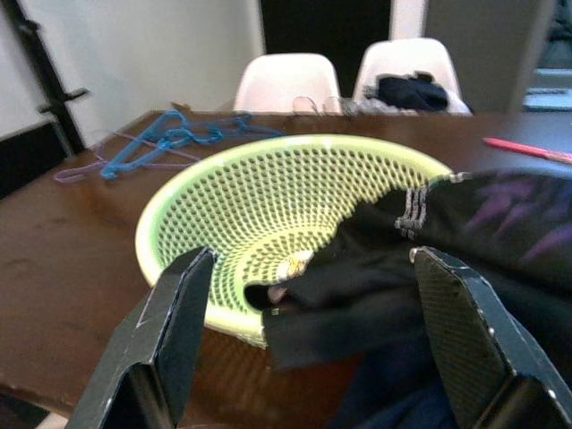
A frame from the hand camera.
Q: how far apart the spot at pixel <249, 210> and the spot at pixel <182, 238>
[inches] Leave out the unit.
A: 4.1
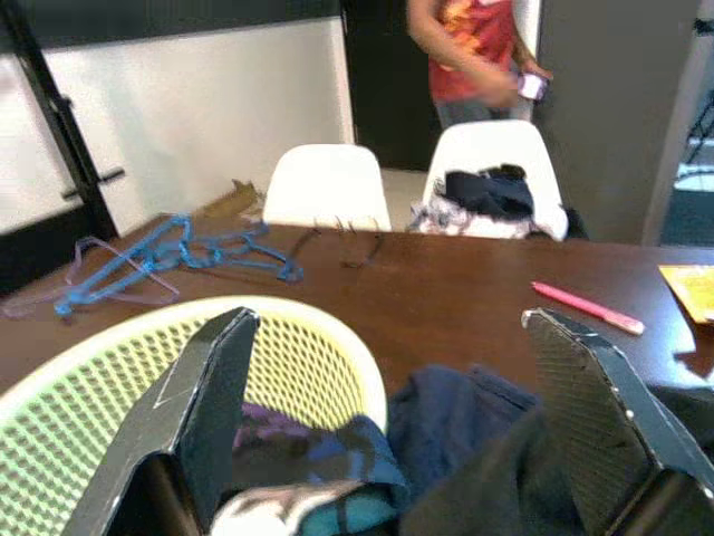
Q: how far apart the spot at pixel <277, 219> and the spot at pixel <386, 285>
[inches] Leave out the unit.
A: 17.3
